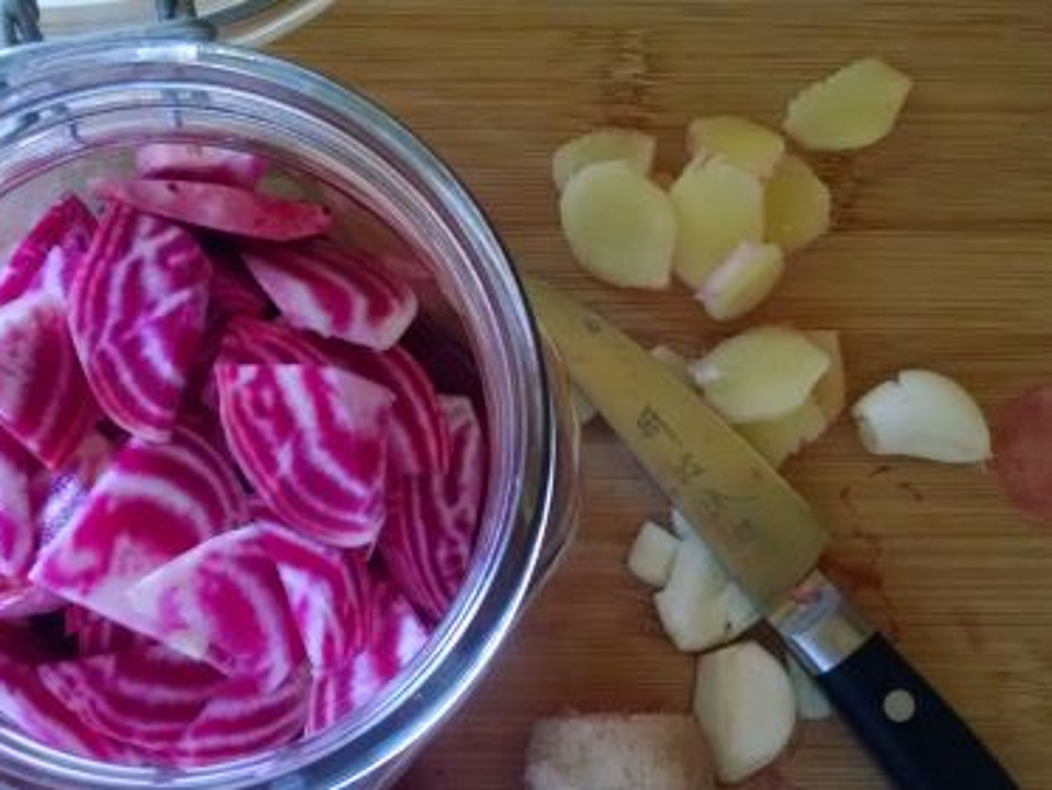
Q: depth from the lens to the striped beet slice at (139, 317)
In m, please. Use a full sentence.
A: The striped beet slice at (139, 317) is at a depth of 0.373 m.
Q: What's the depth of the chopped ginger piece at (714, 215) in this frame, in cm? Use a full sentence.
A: From the viewpoint of this photo, the chopped ginger piece at (714, 215) is 44.4 cm away.
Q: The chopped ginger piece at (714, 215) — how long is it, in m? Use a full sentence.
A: From one end to the other, the chopped ginger piece at (714, 215) is roughly 0.023 m.
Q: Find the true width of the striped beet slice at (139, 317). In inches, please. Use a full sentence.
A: The striped beet slice at (139, 317) is approximately 0.8 in in width.
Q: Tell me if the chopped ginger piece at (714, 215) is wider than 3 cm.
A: no
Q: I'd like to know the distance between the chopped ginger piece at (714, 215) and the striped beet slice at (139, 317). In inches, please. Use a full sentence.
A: As the crow flies, the chopped ginger piece at (714, 215) to the striped beet slice at (139, 317) is 4.8 in.
